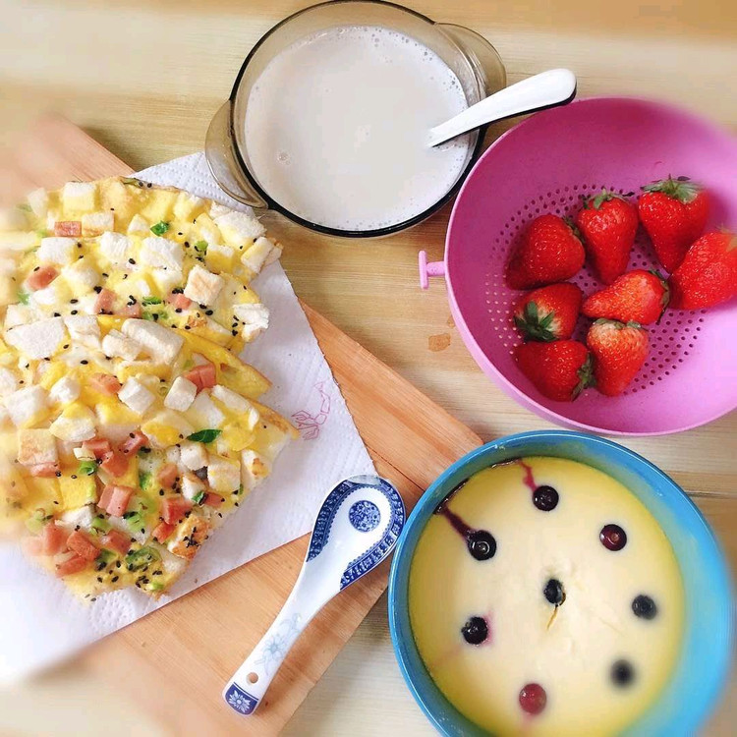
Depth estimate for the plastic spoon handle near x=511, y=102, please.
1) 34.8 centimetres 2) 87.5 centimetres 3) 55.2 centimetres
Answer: 3
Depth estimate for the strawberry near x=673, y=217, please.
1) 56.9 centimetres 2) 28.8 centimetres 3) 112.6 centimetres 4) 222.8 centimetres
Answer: 1
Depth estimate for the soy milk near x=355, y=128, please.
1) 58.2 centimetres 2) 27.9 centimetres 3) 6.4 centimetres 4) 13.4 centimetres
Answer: 1
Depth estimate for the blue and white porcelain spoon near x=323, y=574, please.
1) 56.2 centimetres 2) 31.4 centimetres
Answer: 1
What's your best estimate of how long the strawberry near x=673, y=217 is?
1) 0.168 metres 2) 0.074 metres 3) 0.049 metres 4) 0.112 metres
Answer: 3
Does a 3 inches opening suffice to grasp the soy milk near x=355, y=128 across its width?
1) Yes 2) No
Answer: 2
